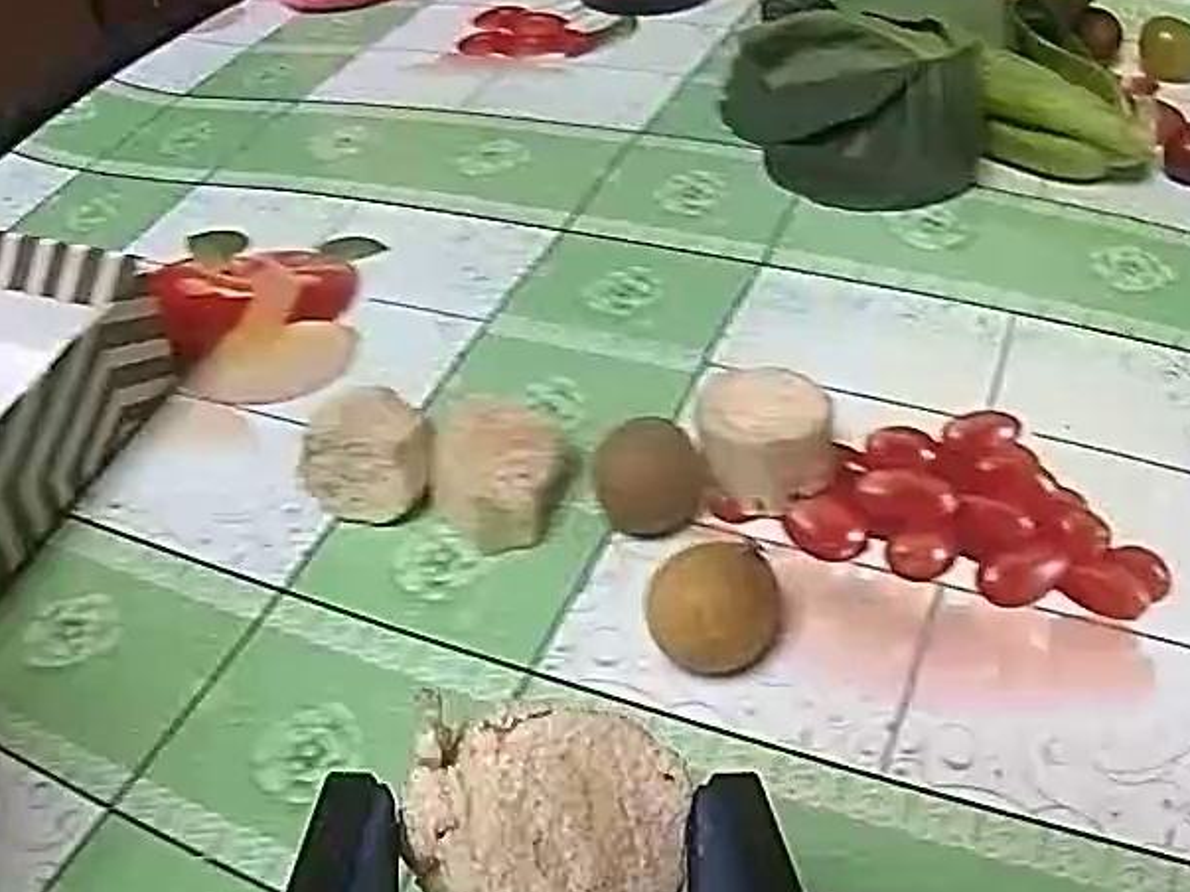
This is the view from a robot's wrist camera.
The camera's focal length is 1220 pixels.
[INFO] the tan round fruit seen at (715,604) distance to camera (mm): 211
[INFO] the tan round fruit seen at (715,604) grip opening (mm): 24
